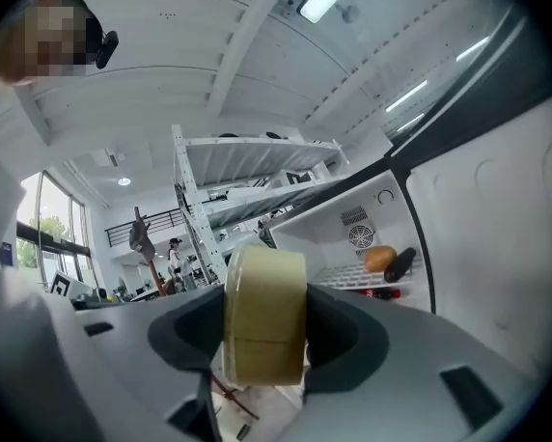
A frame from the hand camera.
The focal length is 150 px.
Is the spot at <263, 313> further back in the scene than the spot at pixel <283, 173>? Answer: No.
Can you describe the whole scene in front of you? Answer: A pale yellow, blocky object is held between my gripper's dark fingertips. To the right is an open white compartment with a wire shelf, holding a rounded orange-brown item and a dark elongated one. Behind are tall white shelves, large windows and a high white ceiling with strip lights.
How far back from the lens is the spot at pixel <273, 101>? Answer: Roughly 1785 mm.
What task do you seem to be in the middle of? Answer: Moving a pale yellow object by an open fridge
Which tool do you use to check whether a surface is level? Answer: A spirit level
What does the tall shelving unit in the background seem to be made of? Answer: White-painted metal
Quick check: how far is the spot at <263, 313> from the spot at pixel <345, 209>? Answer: Roughly 485 mm.
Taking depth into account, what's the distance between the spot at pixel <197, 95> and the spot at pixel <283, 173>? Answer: Roughly 1353 mm.
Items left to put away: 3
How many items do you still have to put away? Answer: I have 3 items left to put away.
